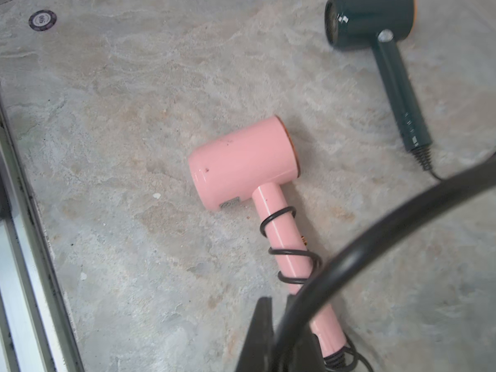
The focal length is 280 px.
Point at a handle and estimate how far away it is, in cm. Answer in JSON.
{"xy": [411, 125], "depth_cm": 35.8}
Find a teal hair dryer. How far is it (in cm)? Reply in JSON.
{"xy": [370, 16], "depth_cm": 38.9}
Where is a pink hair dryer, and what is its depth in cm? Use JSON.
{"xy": [243, 167], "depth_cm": 29.7}
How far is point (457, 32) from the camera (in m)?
0.462
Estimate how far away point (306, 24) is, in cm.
46.2
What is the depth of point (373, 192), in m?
0.357
